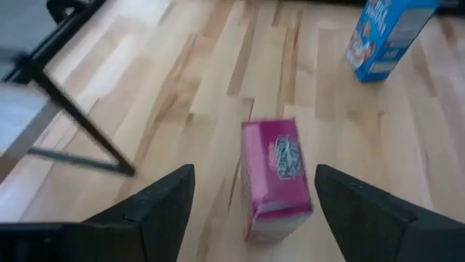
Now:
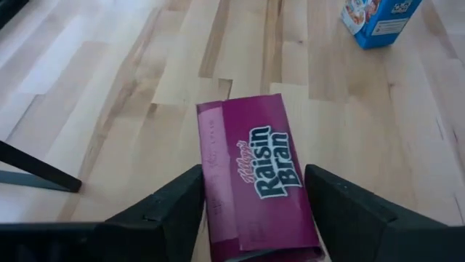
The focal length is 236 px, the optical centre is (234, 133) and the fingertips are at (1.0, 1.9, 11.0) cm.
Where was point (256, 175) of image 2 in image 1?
[278, 167]
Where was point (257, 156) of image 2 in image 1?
[279, 155]
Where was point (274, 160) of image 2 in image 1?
[289, 158]
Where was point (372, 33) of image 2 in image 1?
[368, 70]
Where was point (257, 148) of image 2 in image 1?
[280, 150]
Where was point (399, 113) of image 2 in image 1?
[385, 137]
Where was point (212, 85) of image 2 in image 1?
[238, 102]
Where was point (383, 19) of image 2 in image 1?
[377, 61]
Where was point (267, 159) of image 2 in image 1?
[285, 157]
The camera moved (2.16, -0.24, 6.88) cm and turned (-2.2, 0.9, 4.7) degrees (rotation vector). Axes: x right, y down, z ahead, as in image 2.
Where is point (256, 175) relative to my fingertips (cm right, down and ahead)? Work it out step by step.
In image 1: (278, 167)
Lens distortion: small
Corrected for the turn = (278, 167) rotated by (2.2, -0.9, -4.7) degrees = (276, 154)
Disparity in y = 154 - 175 = -21 px
Pixels from centre = 154 - 133 = 21 px
Depth = (focal length × move down - pixels from centre × move ahead) / disparity = (236 × (-0.24) - 21 × 6.88) / (-21) = (-56.64 - 144.48) / (-21) = -201.12 / (-21) = 9.6 cm
Right of the camera = (x - centre x) × depth / focal length = (256 - 234) × 9.6 / 236 = 0.9 cm
Down from the camera = (y - centre y) × depth / focal length = (175 - 133) × 9.6 / 236 = 1.7 cm
Offset = (right, down, depth) - fingertips = (0.9, 1.7, 9.6) - (1.0, 1.9, 11.0) = (-0.1, -0.2, -1.4) cm
Between the fingers? yes
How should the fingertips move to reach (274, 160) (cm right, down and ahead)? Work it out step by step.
In image 1: (289, 158)
Lens distortion: small, but the point shifts too little to triangulate reliably
Depth by eye ≈ 9.1 cm
Right of the camera = (x - centre x) × depth / focal length = (274 - 234) × 9.1 / 236 = 1.5 cm
Down from the camera = (y - centre y) × depth / focal length = (160 - 133) × 9.1 / 236 = 1.0 cm
Offset = (right, down, depth) - fingertips = (1.5, 1.0, 9.1) - (1.0, 1.9, 11.0) = (0.5, -0.9, -1.9) cm
Between the fingers? maybe
